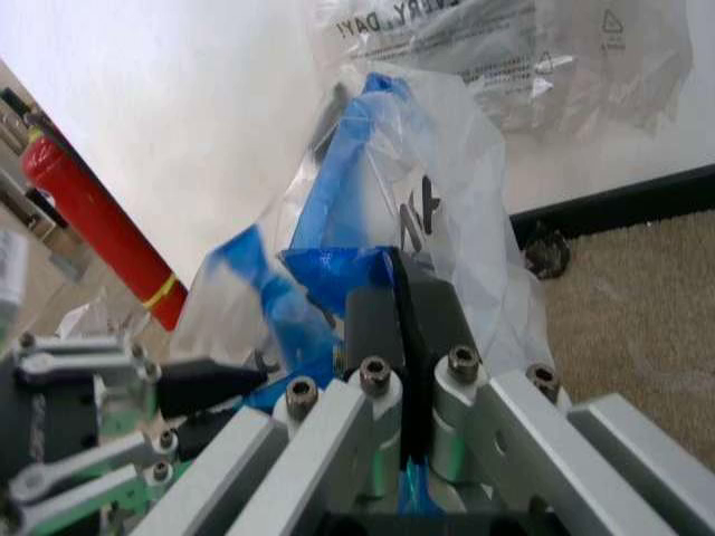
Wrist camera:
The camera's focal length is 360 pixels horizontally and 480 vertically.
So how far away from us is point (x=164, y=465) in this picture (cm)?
15.8 cm.
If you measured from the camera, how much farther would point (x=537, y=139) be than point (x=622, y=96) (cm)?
16.0 cm.
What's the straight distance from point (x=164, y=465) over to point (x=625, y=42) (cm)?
37.3 cm.
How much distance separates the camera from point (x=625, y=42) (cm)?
27.9 cm.
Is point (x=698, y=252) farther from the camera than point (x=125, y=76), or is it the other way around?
Point (x=125, y=76).
